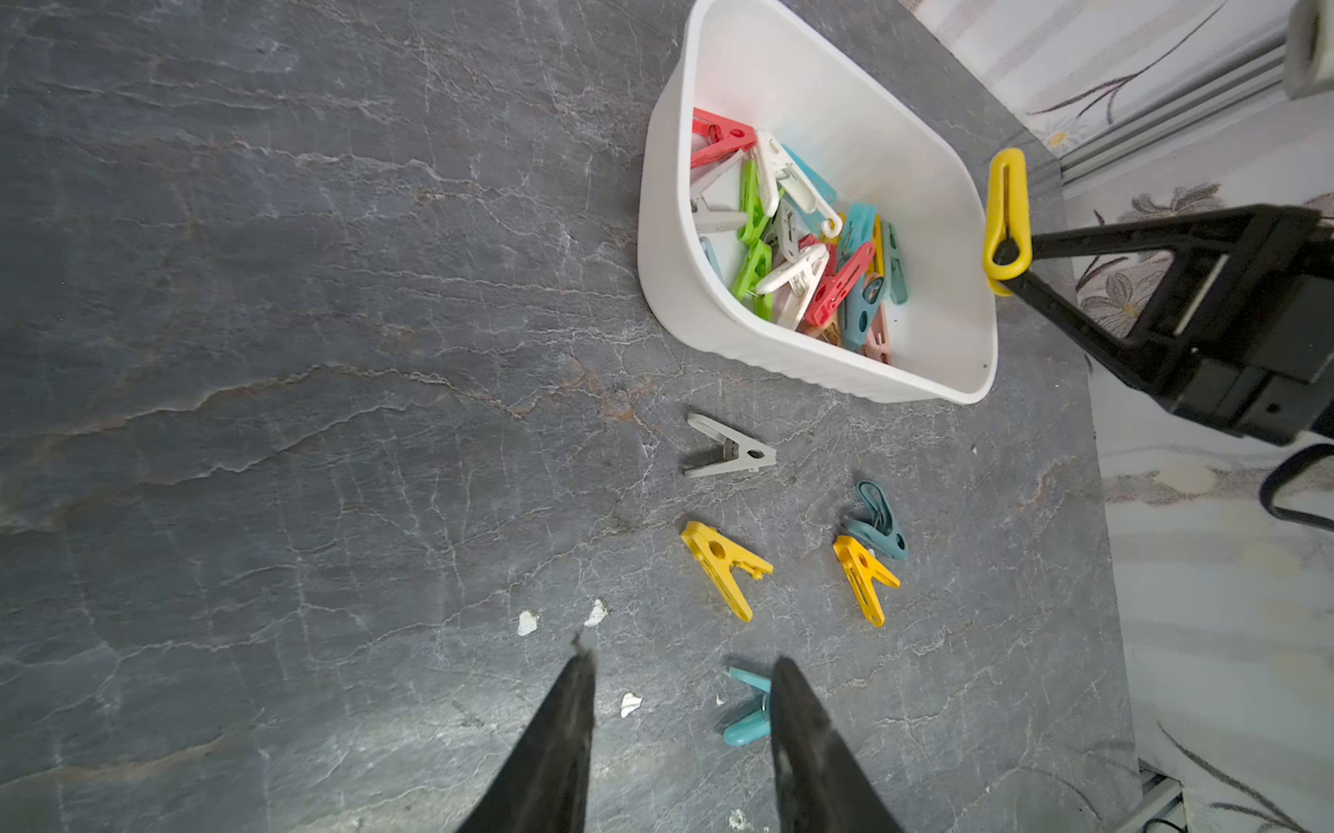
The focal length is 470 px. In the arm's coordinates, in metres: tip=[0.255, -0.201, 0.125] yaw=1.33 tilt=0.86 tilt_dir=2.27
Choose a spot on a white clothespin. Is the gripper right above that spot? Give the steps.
White clothespin: at (747, 455)
Where the gripper would land: (520, 593)
Offset right in the picture ~ 0.111 m
Offset up in the picture ~ 0.057 m
Picture right, in the arm's axes = (cos(yaw), sin(yaw)) = (cos(1.33), sin(1.33)) = (0.238, 0.971)
Picture up, in the arm's axes = (-sin(yaw), cos(yaw)) = (-0.971, 0.238)
Move = offset right * picture right + offset up * picture up = 0.111 * (0.238, 0.971) + 0.057 * (-0.971, 0.238) = (-0.029, 0.121) m
Goal = tip + move = (0.255, -0.201) + (-0.029, 0.121) = (0.226, -0.080) m
Distance to move = sqrt((-0.029)**2 + 0.121**2) = 0.124 m
Lined up (within 0.02 m)? 0.124 >= 0.02, so no
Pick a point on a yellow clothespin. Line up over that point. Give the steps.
Yellow clothespin: at (715, 550)
Where the gripper would land: (520, 593)
Offset right in the picture ~ 0.093 m
Offset up in the picture ~ 0.011 m
Picture right, in the arm's axes = (cos(yaw), sin(yaw)) = (cos(1.33), sin(1.33)) = (0.238, 0.971)
Picture up, in the arm's axes = (-sin(yaw), cos(yaw)) = (-0.971, 0.238)
Move = offset right * picture right + offset up * picture up = 0.093 * (0.238, 0.971) + 0.011 * (-0.971, 0.238) = (0.011, 0.093) m
Goal = tip + move = (0.255, -0.201) + (0.011, 0.093) = (0.266, -0.108) m
Distance to move = sqrt(0.011**2 + 0.093**2) = 0.094 m
Lined up before the move (within 0.02 m)? 0.094 >= 0.02, so no
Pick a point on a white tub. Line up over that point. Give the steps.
White tub: at (761, 71)
Where the gripper would land: (520, 593)
Offset right in the picture ~ 0.102 m
Offset up in the picture ~ 0.248 m
Picture right, in the arm's axes = (cos(yaw), sin(yaw)) = (cos(1.33), sin(1.33)) = (0.238, 0.971)
Picture up, in the arm's axes = (-sin(yaw), cos(yaw)) = (-0.971, 0.238)
Move = offset right * picture right + offset up * picture up = 0.102 * (0.238, 0.971) + 0.248 * (-0.971, 0.238) = (-0.217, 0.158) m
Goal = tip + move = (0.255, -0.201) + (-0.217, 0.158) = (0.038, -0.043) m
Distance to move = sqrt((-0.217)**2 + 0.158**2) = 0.268 m
Lined up before the move (within 0.02 m)? 0.268 >= 0.02, so no
